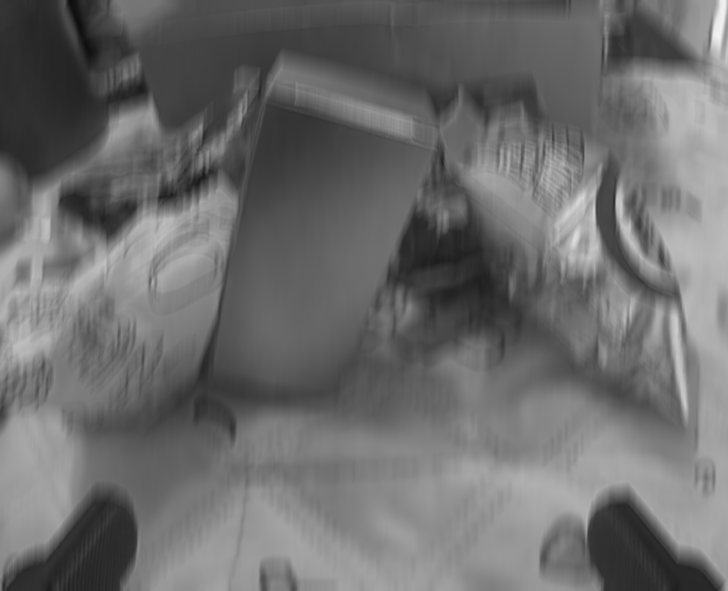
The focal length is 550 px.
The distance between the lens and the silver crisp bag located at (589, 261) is 147 mm.
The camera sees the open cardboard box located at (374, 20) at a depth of 210 mm.
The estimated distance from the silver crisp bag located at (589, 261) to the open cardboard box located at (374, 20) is 136 mm.
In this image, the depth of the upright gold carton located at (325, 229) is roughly 144 mm.
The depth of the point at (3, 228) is 286 mm.
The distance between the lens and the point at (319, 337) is 167 mm.
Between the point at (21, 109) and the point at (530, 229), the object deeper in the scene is the point at (21, 109).
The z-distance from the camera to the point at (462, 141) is 144 mm.
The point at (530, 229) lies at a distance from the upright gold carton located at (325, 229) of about 55 mm.
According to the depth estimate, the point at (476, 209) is 141 mm from the camera.
